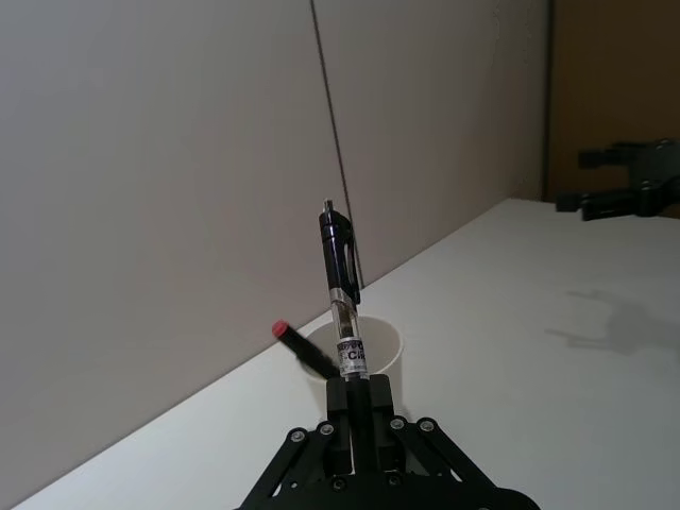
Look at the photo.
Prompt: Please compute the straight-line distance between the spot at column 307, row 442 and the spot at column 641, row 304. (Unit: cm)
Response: I get 52cm.

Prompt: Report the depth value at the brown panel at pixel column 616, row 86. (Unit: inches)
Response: Its depth is about 29in.

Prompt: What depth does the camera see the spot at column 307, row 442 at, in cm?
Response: 15cm.

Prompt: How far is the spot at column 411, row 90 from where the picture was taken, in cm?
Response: Somewhere near 62cm.

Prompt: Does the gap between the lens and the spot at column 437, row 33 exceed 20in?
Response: yes

